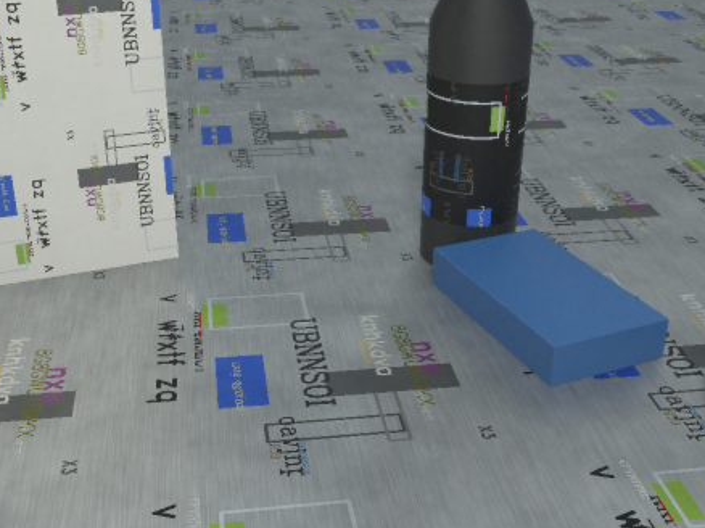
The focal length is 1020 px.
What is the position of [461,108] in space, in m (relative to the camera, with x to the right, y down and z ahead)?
(0.078, -0.112, 0.735)

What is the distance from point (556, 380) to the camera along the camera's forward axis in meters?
0.645

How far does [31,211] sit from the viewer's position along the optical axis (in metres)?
0.750

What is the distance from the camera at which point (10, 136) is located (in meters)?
0.722

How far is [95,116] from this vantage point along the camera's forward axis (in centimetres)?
73.9

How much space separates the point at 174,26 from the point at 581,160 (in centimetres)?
74.5

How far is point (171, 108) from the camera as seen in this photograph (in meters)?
1.160

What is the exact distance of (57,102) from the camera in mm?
725

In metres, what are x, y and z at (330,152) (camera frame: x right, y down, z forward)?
(-0.022, -0.114, 1.035)

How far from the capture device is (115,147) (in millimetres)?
754

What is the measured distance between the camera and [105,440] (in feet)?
1.942

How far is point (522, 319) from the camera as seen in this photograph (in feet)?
2.174

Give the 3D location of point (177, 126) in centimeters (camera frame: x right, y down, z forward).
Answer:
(-18.9, -14.9, 110.4)

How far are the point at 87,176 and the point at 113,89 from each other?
0.224 ft
